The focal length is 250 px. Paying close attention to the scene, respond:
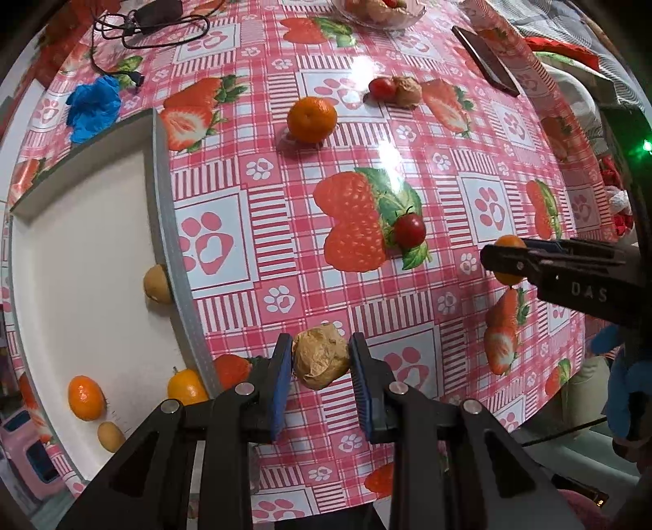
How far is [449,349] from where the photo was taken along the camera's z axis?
18.0cm

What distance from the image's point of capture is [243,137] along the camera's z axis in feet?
0.530

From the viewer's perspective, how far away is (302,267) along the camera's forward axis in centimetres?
16.5

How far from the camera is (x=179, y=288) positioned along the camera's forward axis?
127mm

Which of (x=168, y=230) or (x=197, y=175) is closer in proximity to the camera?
(x=168, y=230)

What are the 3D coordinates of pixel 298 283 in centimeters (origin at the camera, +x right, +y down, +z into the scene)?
(-1.4, 0.3, 16.4)

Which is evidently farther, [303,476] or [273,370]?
[303,476]

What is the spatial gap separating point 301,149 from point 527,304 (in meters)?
0.264

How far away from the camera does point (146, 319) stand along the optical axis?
0.474ft

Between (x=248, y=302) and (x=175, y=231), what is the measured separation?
0.229 feet

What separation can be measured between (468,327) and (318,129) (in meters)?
0.192

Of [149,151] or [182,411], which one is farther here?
[149,151]

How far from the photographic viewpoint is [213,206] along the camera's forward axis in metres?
0.158

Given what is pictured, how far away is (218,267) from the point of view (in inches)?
6.19

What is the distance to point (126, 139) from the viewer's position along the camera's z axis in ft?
0.436

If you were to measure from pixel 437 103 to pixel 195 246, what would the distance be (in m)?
0.262

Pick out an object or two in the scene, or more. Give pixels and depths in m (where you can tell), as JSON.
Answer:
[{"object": "dark phone", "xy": [484, 56]}, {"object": "white tray", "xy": [162, 195], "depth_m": 0.128}, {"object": "crumpled blue glove", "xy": [94, 108]}, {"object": "glass bowl", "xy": [378, 12]}, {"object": "papery brown husked fruit", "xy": [320, 360], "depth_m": 0.106}, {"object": "cherry tomato", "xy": [409, 230], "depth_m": 0.159}]

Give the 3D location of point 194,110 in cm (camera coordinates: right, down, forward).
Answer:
(-10.6, -14.1, 15.7)
